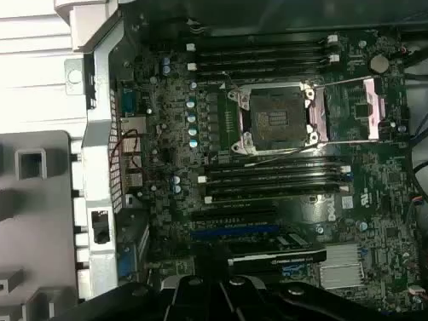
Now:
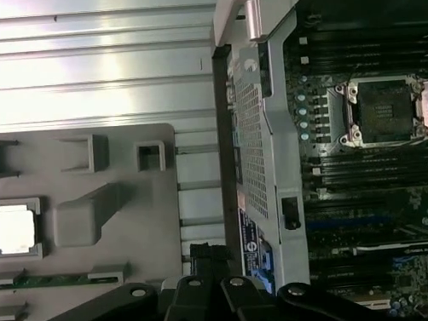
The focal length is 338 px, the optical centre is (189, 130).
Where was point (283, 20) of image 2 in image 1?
[107, 31]
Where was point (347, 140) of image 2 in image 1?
[239, 147]
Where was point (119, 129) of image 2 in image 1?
[15, 136]
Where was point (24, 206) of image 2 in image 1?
out of view
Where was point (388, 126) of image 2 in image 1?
[281, 133]
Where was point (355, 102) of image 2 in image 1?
[247, 109]
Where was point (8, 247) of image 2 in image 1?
out of view
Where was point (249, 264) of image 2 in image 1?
hidden
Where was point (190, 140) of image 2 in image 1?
hidden
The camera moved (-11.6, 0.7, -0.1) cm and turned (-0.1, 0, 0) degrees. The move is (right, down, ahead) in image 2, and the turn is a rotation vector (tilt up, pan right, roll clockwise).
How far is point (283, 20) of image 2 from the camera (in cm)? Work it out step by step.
In image 1: (107, 31)
Lens distortion: small
Without the rotation = (107, 31) rotated by (0.1, 0, 0) degrees = (107, 30)
Parallax in x = 107 - 283 = -176 px
Pixels from centre = 107 - 189 = -82 px
Depth = (focal length * move right - pixels from centre * move ahead) / parallax = (338 * (-11.6) - (-82) * (-0.1)) / (-176) = (-3920.8 - 8.2) / (-176) = -3929 / (-176) = 22.3 cm
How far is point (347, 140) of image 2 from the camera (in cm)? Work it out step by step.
In image 1: (239, 147)
Lens distortion: small
Without the rotation = (239, 147) rotated by (0.1, 0, 0) degrees = (239, 146)
Parallax in x = 239 - 347 = -108 px
Pixels from centre = 239 - 189 = 50 px
Depth = (focal length * move right - pixels from centre * move ahead) / parallax = (338 * (-11.6) - 50 * (-0.1)) / (-108) = (-3920.8 - (-5)) / (-108) = -3915.8 / (-108) = 36.3 cm
